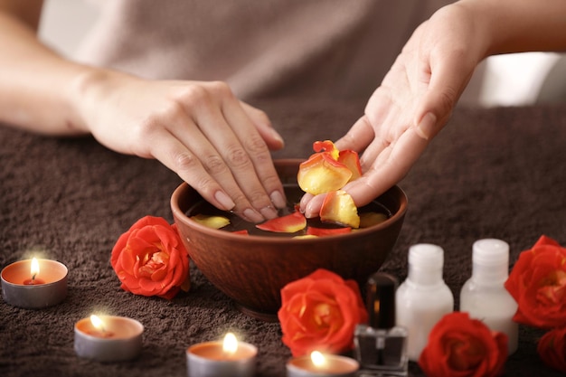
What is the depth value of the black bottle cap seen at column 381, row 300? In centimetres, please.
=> 62.6 centimetres
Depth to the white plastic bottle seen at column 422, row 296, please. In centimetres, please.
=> 65.1 centimetres
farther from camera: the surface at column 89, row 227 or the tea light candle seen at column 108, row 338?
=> the surface at column 89, row 227
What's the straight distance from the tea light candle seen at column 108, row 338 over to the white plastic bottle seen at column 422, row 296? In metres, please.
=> 0.181 metres
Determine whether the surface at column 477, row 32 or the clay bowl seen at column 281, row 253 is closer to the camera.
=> the clay bowl seen at column 281, row 253
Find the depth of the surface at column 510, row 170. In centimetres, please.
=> 92.1 centimetres
